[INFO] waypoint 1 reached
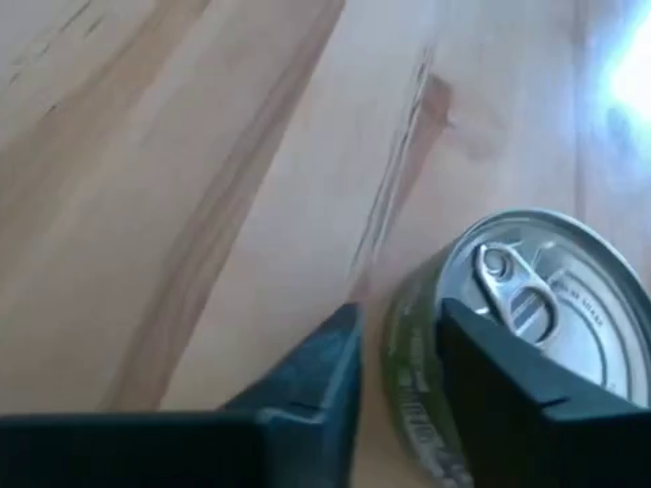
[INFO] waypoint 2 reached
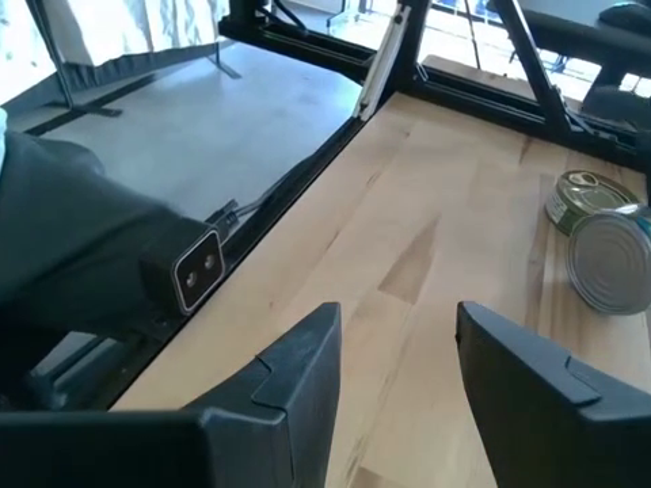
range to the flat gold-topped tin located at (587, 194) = 410 millimeters
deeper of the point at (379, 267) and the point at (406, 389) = The point at (379, 267)
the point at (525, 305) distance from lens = 338 millimeters
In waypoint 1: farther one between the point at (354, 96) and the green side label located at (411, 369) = The point at (354, 96)
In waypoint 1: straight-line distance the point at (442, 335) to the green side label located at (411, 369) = 14 millimeters
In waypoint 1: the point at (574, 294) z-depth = 120 millimeters
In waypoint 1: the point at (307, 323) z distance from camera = 119 millimeters
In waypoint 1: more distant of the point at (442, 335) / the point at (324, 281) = The point at (324, 281)
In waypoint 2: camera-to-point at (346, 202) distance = 409 millimeters
